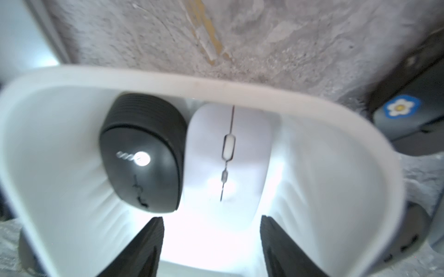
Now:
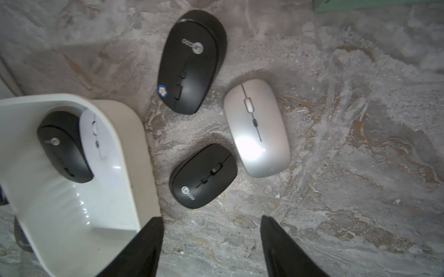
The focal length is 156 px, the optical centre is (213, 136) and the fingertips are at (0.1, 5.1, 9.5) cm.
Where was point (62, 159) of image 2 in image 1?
[142, 186]
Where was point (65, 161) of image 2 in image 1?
[145, 188]
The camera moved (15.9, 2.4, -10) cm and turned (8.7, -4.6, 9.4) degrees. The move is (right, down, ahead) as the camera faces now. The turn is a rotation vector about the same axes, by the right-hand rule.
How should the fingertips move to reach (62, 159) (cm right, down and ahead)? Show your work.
Same point in image 1: (142, 186)
Lens distortion: small
Corrected for the turn = (142, 186) rotated by (-8.7, 4.6, -9.4) degrees = (164, 222)
Disparity in x = 164 - 62 = 102 px
Pixels from centre = 164 - 213 = -49 px
Depth = (focal length * move right - pixels from centre * move ahead) / disparity = (156 * 15.9 - (-49) * (-10)) / 102 = (2480.4 - 490) / 102 = 1990.4 / 102 = 19.5 cm
Right of the camera: about -19.0 cm
Down from the camera: about 2.7 cm
From the fingertips = (right, down, depth) - fingertips = (-19.0, 2.7, 19.5) - (0.1, 5.1, 9.5) = (-19.1, -2.4, 10.0) cm
Between the fingers? no
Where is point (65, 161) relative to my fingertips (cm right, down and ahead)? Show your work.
Same point in image 1: (145, 188)
Lens distortion: small
Corrected for the turn = (145, 188) rotated by (-8.7, 4.6, -9.4) degrees = (167, 224)
Disparity in x = 167 - 65 = 102 px
Pixels from centre = 167 - 213 = -46 px
Depth = (focal length * move right - pixels from centre * move ahead) / disparity = (156 * 15.9 - (-46) * (-10)) / 102 = (2480.4 - 460) / 102 = 2020.4 / 102 = 19.8 cm
Right of the camera: about -18.9 cm
Down from the camera: about 2.9 cm
From the fingertips = (right, down, depth) - fingertips = (-18.9, 2.9, 19.8) - (0.1, 5.1, 9.5) = (-19.0, -2.2, 10.3) cm
Between the fingers? no
